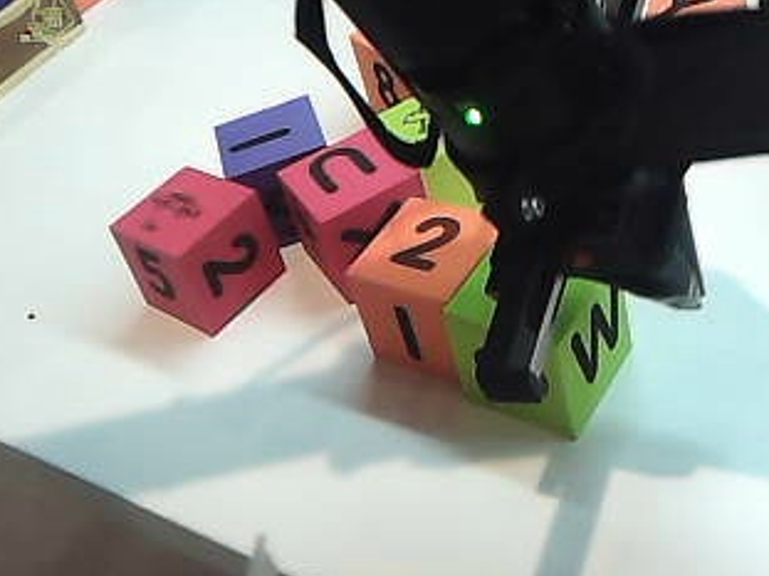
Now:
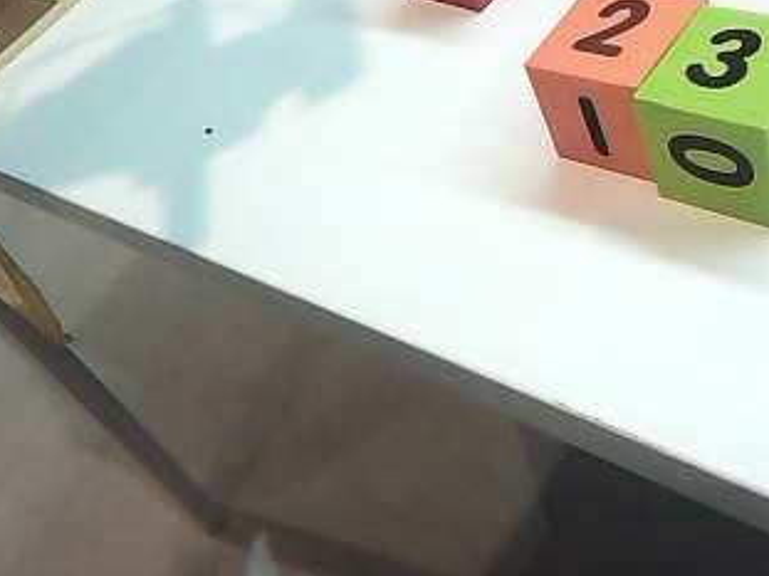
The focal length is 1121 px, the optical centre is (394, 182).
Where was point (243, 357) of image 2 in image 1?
[43, 535]
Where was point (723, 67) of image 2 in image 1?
hidden
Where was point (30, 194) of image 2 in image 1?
out of view
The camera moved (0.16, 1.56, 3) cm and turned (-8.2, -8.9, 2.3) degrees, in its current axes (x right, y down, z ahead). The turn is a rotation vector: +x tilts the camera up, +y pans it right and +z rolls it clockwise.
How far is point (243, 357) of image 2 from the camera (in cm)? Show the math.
Match in image 1: (43, 535)
Lens distortion: small
Without the rotation = (43, 535) rotated by (8.2, 8.9, -2.3) degrees = (246, 366)
Parallax in y = 366 − 357 = 9 px, too small to triangulate
Estimated depth ≈ 145.5 cm
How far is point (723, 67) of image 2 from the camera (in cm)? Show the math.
Match in image 1: hidden, so can't triangulate
Estimated depth ≈ 37.7 cm
